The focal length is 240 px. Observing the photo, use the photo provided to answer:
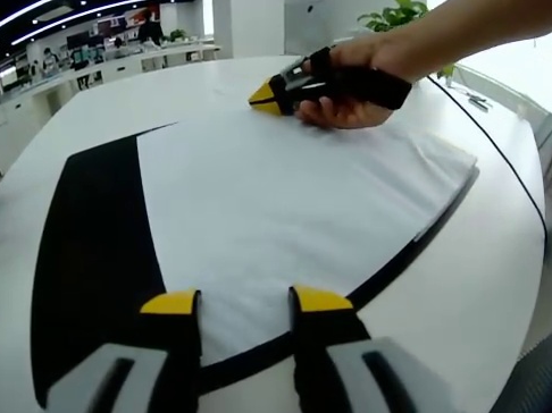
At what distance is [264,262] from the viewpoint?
144mm

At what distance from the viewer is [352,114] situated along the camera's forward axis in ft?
0.794

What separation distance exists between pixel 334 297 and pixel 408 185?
0.147m

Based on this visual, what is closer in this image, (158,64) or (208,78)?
(208,78)

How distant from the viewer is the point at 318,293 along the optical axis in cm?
10.9

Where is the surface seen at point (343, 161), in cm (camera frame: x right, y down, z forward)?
(6.7, -4.3, 22.6)

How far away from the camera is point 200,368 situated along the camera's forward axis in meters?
0.094

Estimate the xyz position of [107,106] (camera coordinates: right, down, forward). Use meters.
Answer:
(-0.389, -0.229, 0.418)

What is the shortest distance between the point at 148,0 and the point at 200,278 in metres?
7.118

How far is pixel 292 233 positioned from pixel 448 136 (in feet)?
1.208

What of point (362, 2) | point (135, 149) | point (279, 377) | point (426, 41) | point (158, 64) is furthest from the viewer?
point (158, 64)

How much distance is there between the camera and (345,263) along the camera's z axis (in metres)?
0.143

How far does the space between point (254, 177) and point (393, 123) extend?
247 millimetres

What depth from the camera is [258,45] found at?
243.1 centimetres

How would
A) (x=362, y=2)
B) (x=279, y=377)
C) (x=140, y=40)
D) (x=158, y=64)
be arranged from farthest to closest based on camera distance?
1. (x=158, y=64)
2. (x=140, y=40)
3. (x=362, y=2)
4. (x=279, y=377)

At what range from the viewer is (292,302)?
11.0 centimetres

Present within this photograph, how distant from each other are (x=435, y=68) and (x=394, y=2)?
2.721 metres

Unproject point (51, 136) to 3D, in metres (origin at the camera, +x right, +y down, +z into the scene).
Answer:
(-0.442, -0.127, 0.302)

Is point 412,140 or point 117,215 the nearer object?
point 117,215

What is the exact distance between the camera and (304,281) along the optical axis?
0.134m

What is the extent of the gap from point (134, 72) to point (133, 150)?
209.0cm

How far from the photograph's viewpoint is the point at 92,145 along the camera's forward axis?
262 millimetres

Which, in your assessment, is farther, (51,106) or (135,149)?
(51,106)
